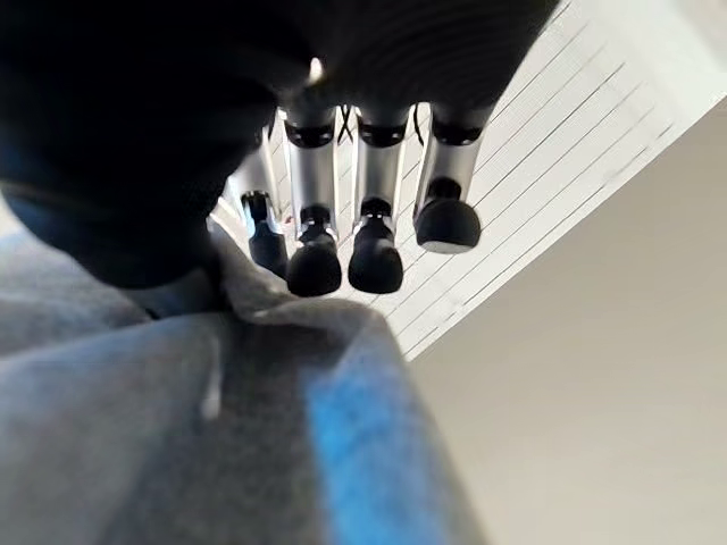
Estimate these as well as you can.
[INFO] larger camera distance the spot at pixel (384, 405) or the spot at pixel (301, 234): the spot at pixel (301, 234)
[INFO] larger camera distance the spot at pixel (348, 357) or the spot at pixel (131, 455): the spot at pixel (348, 357)
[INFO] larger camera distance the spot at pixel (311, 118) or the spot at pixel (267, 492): the spot at pixel (311, 118)
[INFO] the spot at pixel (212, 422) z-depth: 0.076 m
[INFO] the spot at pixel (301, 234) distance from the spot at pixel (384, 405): 0.081 m
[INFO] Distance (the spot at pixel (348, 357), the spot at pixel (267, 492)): 0.033 m
